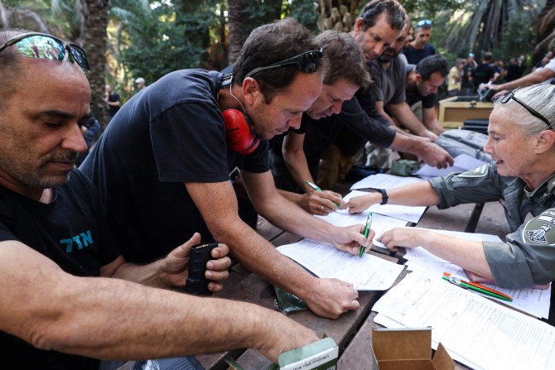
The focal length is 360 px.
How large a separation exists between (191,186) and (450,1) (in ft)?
48.6

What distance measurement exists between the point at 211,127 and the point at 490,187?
1831mm

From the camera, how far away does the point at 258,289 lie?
158 cm

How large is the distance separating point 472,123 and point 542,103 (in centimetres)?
315

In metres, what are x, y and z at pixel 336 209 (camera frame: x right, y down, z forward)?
(0.40, 0.16, 2.50)

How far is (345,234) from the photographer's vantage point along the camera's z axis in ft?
6.33

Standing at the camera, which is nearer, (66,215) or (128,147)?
(66,215)

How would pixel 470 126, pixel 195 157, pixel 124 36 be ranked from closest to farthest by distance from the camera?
pixel 195 157 → pixel 470 126 → pixel 124 36

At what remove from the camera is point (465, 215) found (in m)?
2.58

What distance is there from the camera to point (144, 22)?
15.0 meters

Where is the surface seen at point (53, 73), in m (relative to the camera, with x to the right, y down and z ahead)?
(-0.74, -0.37, 1.19)

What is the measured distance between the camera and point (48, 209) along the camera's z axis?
4.49 feet

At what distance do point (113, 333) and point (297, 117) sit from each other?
1426 mm

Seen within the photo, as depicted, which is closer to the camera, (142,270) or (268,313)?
(268,313)

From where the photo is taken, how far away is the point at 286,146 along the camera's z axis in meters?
3.01

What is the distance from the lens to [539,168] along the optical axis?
6.04 feet

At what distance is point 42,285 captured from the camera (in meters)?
0.83

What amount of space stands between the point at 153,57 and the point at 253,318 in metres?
15.3

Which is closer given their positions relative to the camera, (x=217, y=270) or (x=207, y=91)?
(x=217, y=270)

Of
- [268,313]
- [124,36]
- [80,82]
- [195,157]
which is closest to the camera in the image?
[268,313]

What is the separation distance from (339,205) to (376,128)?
108 cm

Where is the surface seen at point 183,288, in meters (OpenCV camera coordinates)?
(-0.43, 0.47, 1.65)

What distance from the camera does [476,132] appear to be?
12.2 feet
